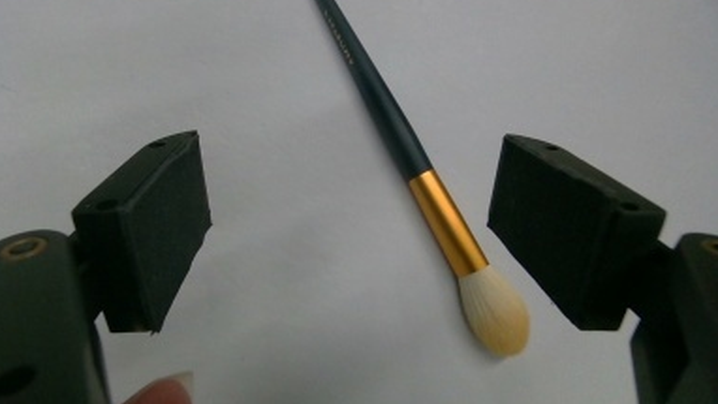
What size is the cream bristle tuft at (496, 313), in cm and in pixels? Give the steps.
True size ≈ 3.6 cm
Opposite edges: (478, 270), (513, 353)
Size in the image = √((513 − 478)² + (353 − 270)²) = 90 px
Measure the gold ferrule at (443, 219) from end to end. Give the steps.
True size ≈ 4.5 cm
Opposite edges: (419, 177), (473, 272)
Size in the image = √((473 − 419)² + (272 − 177)²) = 109 px
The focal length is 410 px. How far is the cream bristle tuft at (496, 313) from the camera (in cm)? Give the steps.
Depth = focal length × true size ÷ size in the image = 410 × 3.6 ÷ 90 = 16.4 cm
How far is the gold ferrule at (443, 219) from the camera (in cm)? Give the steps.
Depth = focal length × true size ÷ size in the image = 410 × 4.5 ÷ 109 = 16.9 cm
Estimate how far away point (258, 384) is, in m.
0.14
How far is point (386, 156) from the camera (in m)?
0.18
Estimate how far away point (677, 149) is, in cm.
23.0
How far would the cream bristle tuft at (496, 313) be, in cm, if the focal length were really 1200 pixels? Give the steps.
Depth = focal length × true size ÷ size in the image = 1200 × 3.6 ÷ 90 = 48.0 cm
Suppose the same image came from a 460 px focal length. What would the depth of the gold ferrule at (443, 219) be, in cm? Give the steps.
Depth = focal length × true size ÷ size in the image = 460 × 4.5 ÷ 109 = 19.0 cm
